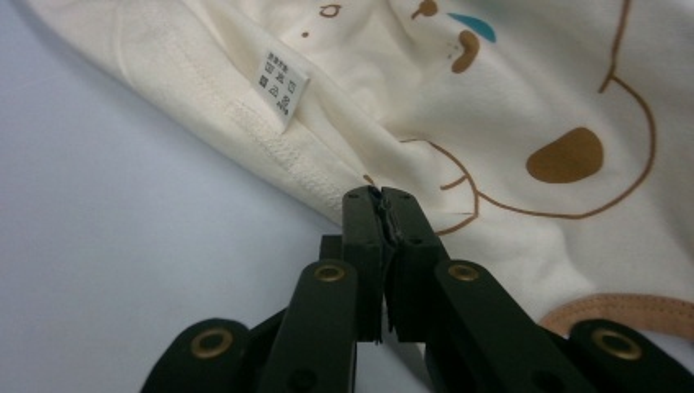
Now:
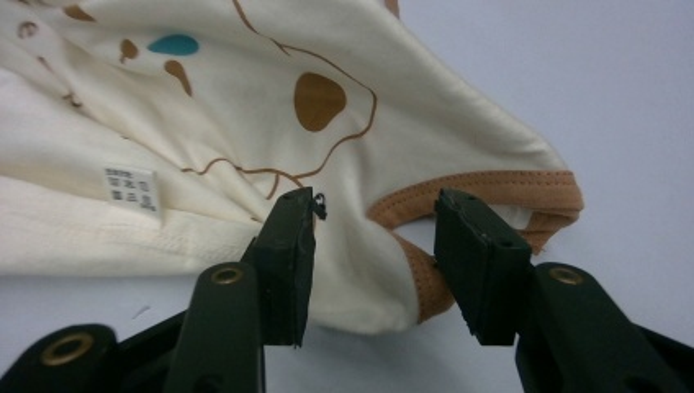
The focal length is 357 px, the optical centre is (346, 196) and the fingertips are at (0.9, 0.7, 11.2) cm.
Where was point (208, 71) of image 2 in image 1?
[495, 62]
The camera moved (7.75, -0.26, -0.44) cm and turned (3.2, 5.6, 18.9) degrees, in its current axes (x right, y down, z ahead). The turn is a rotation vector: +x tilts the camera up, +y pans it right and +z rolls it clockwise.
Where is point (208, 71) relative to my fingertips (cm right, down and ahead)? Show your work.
In image 1: (495, 62)
Lens distortion: small
With the camera's turn undone = (495, 62) rotated by (-3.2, -5.6, -18.9) degrees = (408, 54)
Disparity in x = 408 - 208 = 200 px
Pixels from centre = 408 - 346 = 62 px
Depth = (focal length × move right - pixels from centre × move ahead) / disparity = (357 × 7.75 - 62 × (-0.44)) / 200 = (2766.75 - (-27.28)) / 200 = 2794.03 / 200 = 14.0 cm
Right of the camera = (x - centre x) × depth / focal length = (208 - 346) × 14.0 / 357 = -5.4 cm
Down from the camera = (y - centre y) × depth / focal length = (71 - 196) × 14.0 / 357 = -4.9 cm
Offset = (right, down, depth) - fingertips = (-5.4, -4.9, 14.0) - (0.9, 0.7, 11.2) = (-6.3, -5.6, 2.8) cm
If I closed now, would that point be between the fingertips? no
